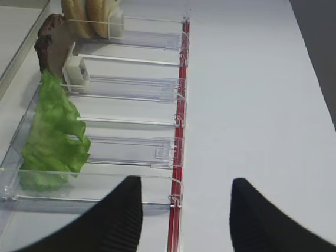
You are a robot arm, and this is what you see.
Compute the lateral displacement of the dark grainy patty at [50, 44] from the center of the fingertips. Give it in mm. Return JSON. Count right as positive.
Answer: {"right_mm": -147}
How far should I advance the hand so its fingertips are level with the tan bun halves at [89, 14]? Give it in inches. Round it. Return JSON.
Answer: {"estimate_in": 13}
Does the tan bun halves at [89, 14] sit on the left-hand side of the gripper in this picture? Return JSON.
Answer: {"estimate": true}
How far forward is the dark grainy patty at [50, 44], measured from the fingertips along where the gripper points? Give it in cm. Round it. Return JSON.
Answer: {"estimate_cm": 22}
